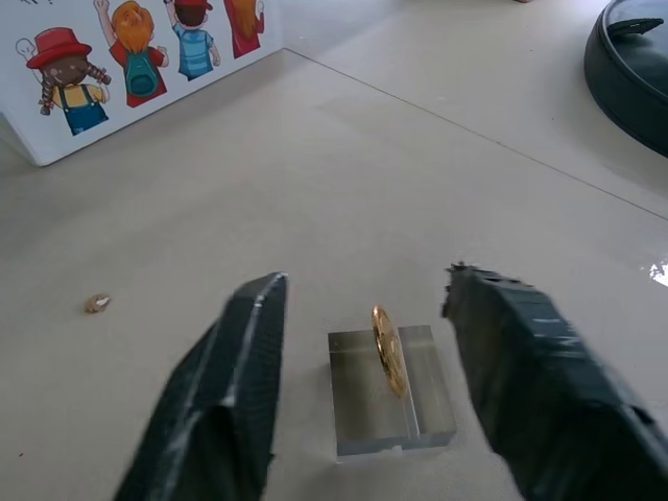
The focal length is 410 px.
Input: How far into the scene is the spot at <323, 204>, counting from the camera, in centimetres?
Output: 17.6 centimetres
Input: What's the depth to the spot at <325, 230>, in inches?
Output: 6.5 inches
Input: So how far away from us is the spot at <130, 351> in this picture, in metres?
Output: 0.133 metres
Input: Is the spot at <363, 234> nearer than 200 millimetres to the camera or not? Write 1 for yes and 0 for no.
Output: 1
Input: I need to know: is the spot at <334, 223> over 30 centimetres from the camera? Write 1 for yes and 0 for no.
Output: 0
